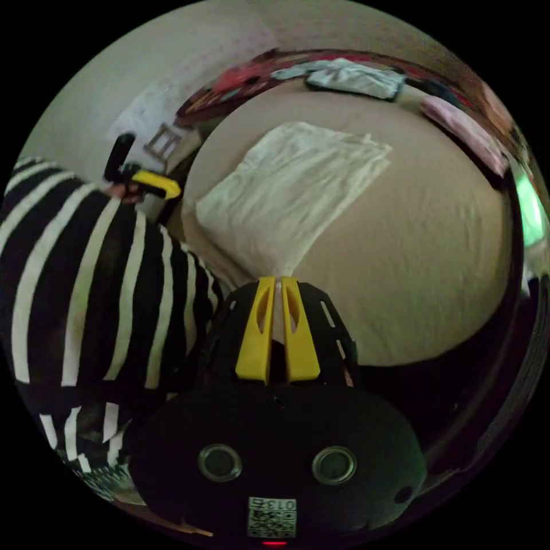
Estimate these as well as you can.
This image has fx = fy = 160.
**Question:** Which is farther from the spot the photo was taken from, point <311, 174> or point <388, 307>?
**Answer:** point <311, 174>

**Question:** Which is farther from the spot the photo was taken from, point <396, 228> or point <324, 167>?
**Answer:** point <324, 167>

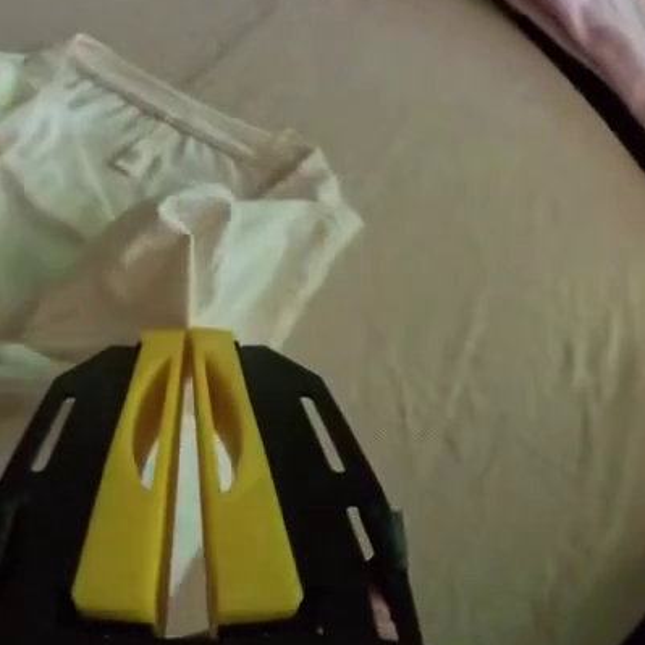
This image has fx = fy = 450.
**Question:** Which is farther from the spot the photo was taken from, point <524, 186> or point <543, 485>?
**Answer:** point <524, 186>

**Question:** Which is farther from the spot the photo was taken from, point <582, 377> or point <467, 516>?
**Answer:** point <582, 377>

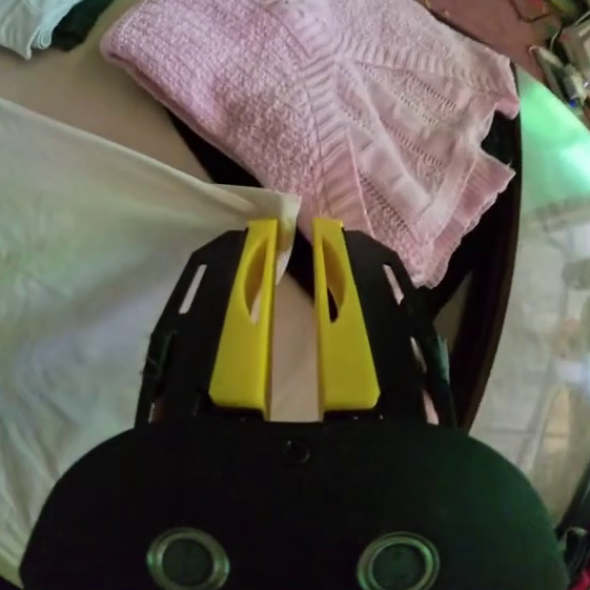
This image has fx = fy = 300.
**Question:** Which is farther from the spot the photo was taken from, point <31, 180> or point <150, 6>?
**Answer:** point <31, 180>

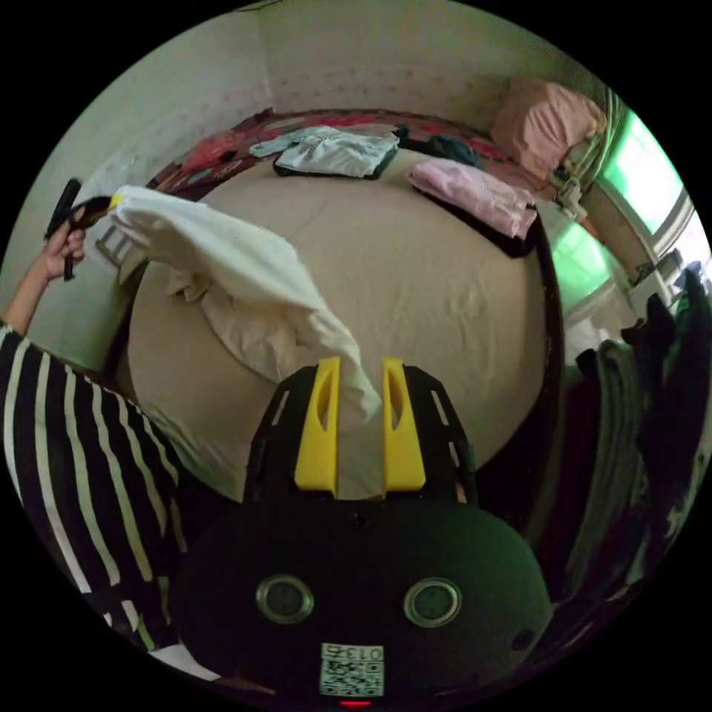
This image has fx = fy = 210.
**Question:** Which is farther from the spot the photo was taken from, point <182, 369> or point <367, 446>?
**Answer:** point <182, 369>

